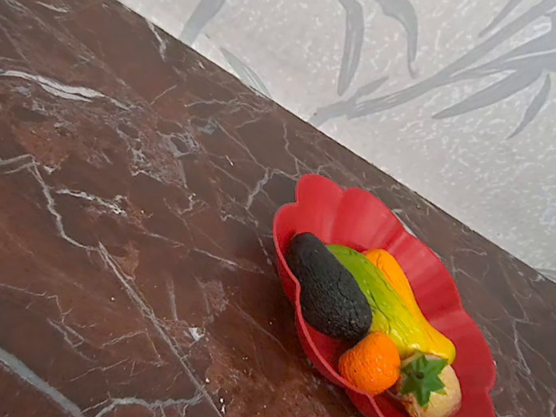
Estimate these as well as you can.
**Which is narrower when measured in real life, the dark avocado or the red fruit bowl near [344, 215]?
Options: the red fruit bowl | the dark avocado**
the dark avocado

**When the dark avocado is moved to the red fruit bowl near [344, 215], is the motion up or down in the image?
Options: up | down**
up

